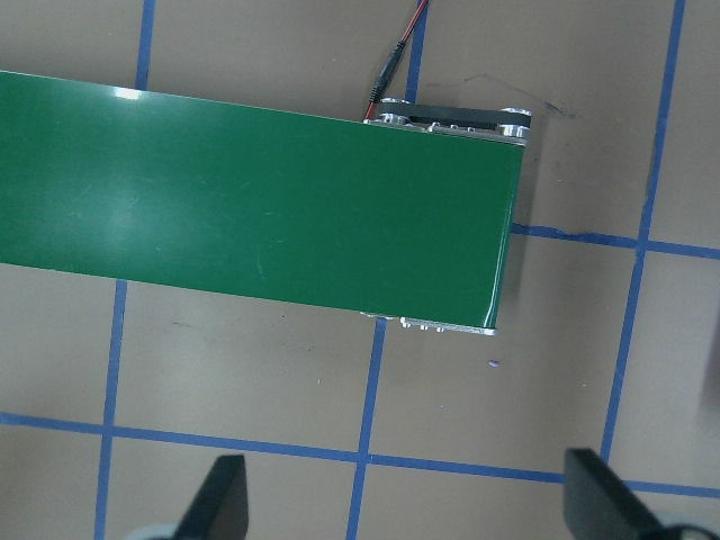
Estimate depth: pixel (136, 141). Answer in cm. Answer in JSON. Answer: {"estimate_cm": 40.5}
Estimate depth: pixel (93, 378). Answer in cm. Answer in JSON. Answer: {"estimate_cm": 49.0}
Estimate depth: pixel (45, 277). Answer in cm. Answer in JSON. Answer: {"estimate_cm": 48.0}
